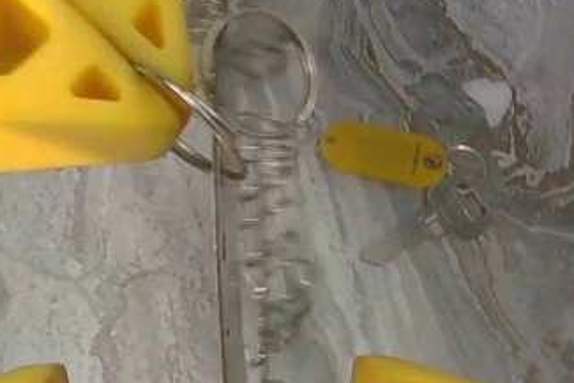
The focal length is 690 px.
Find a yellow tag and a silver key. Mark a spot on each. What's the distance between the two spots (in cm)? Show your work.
Yellow tag: pixel (387, 154), depth ≈ 26.8 cm
Silver key: pixel (454, 212), depth ≈ 25.9 cm
Gap in the image plane ≈ 3.2 cm
Depth gap = 26.8 − 25.9 = 0.9 cm
Distance = √(gap in the image plane² + depth gap²) = √(3.2² + 0.9²) = 3.3 cm
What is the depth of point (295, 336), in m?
0.242
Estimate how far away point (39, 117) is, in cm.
8.8
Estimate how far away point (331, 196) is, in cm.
26.4
